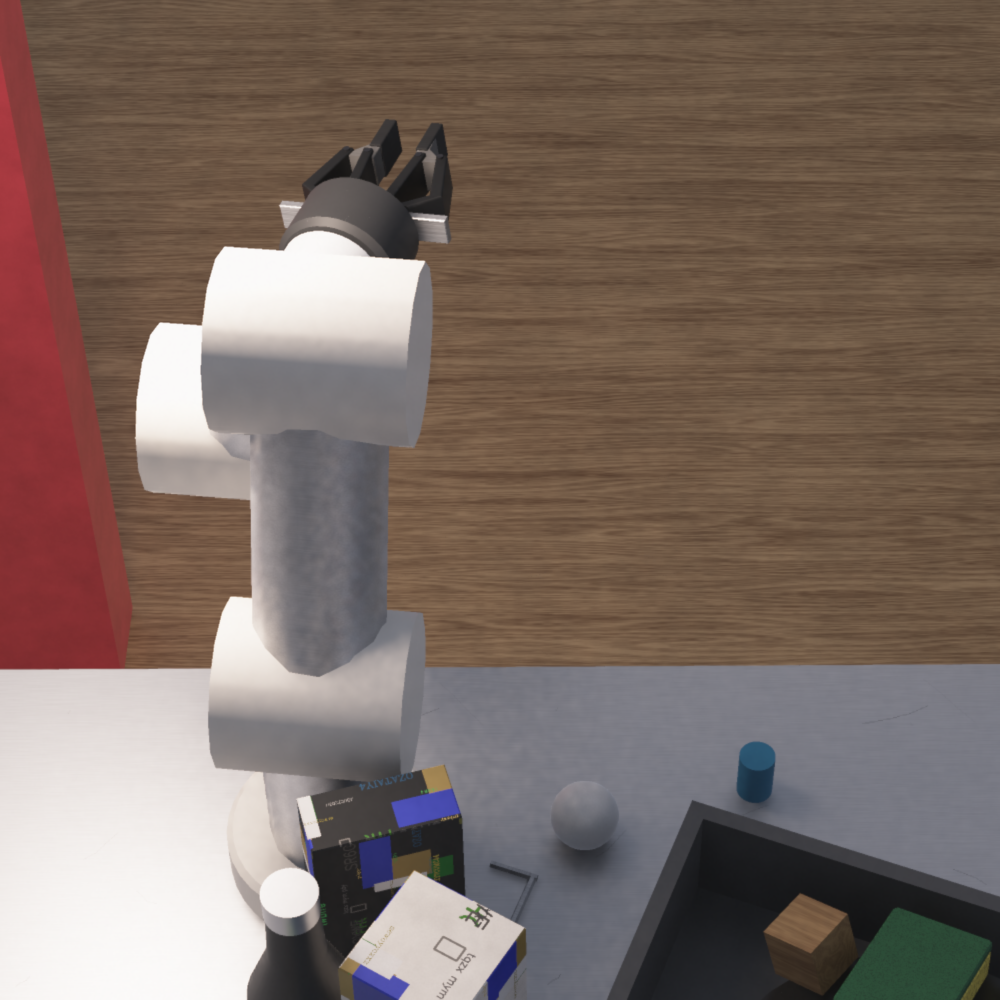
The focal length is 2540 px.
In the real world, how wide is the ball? Roughly 4 centimetres.
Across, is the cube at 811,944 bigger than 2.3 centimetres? Yes
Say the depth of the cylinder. The depth is 159 centimetres.
